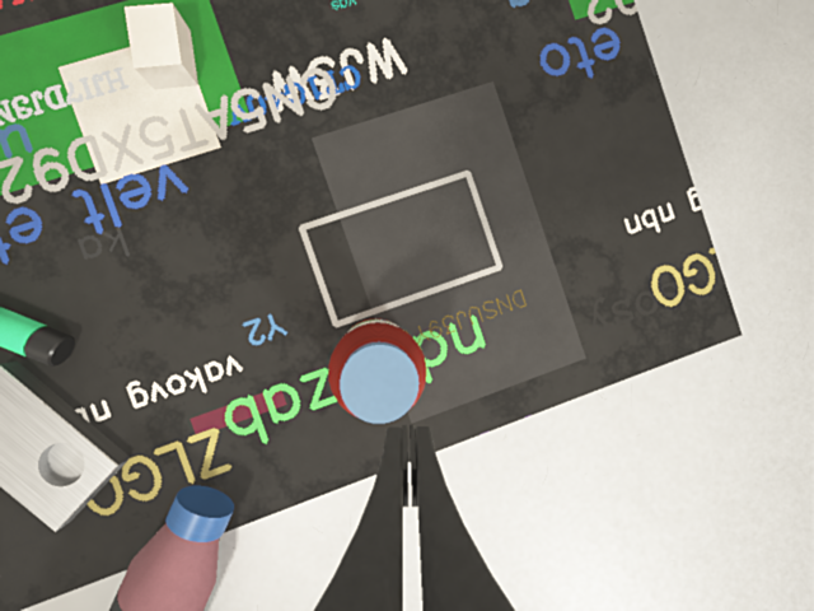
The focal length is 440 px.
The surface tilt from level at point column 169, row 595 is 24 degrees.
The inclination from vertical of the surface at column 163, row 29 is 90 degrees.
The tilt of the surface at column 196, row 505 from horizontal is 90 degrees.
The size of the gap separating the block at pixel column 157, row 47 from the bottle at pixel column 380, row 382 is 16 centimeters.
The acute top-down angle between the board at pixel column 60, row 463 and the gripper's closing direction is 44 degrees.
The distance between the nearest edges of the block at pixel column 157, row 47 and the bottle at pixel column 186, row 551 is 22 centimeters.
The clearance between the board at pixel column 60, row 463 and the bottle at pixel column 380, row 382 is 13 centimeters.
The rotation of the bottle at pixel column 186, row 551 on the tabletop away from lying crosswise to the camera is 66 degrees.
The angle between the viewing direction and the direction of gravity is 5 degrees.
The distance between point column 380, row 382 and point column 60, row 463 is 20 centimeters.
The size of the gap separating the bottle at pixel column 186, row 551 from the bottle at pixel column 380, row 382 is 9 centimeters.
